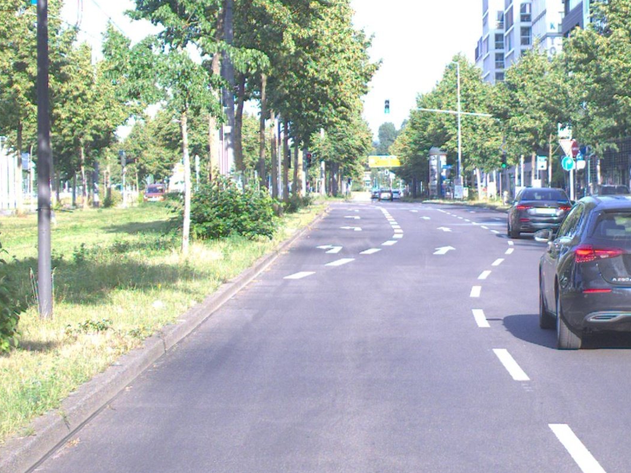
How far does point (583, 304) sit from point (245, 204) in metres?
26.9

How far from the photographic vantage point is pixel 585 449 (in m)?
12.0

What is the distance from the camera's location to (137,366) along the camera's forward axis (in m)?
15.4

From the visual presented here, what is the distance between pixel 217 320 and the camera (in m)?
22.1

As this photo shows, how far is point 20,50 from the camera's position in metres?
75.6

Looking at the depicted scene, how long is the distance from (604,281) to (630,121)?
4906 centimetres

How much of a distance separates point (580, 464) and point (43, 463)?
292cm

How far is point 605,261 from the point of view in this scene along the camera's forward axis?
17.9 m

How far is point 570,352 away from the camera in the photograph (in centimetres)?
1841

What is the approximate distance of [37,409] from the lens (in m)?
12.0

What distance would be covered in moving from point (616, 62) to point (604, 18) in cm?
248

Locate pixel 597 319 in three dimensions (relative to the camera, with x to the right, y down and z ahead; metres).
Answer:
(2.49, 0.72, 17.99)

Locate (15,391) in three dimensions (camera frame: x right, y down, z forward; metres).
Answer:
(-1.90, 0.97, 12.98)

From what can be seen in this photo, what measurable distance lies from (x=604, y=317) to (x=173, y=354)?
376 cm

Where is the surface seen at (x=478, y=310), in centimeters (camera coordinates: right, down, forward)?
(193, 87, 2417)

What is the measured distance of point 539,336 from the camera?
2015cm

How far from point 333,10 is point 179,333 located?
36.3 meters

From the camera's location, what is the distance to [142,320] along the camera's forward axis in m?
19.6
